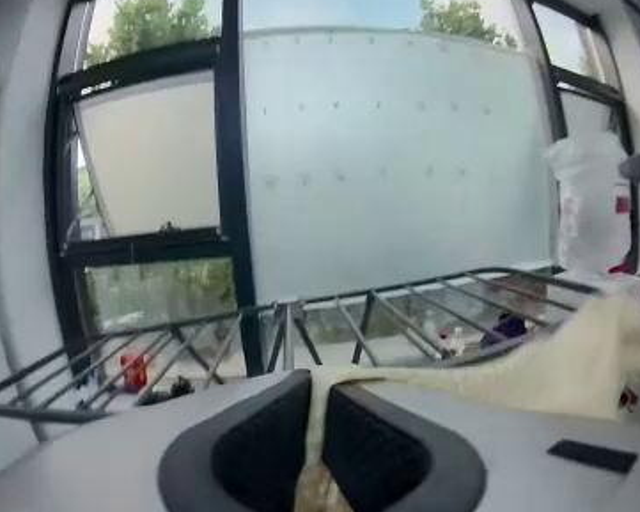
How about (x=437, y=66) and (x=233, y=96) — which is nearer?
(x=233, y=96)

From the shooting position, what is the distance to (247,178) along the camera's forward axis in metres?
0.995

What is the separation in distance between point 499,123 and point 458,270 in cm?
78.6

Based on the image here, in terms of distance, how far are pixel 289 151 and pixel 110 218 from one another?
0.933 meters

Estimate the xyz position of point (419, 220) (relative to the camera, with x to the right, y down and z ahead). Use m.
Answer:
(0.443, -0.155, 1.147)

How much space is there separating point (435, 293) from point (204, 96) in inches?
55.55

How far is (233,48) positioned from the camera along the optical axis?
2.844 ft

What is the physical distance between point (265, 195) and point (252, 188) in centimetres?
5.9

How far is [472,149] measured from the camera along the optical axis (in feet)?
3.717

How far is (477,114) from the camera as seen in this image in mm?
1113

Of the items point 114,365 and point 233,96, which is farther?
point 114,365

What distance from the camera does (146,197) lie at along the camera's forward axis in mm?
1080

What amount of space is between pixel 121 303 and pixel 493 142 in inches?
78.79

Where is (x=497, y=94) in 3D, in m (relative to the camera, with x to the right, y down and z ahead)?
(0.931, -0.824, 1.111)

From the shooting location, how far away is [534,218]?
122.0 cm

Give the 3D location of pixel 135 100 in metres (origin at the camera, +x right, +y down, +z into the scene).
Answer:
(-0.856, -0.720, 0.969)

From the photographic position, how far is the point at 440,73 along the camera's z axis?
42.03 inches

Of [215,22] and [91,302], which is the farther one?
[91,302]

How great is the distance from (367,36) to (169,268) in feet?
4.651

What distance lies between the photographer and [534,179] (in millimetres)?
1193

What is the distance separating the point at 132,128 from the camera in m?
0.998
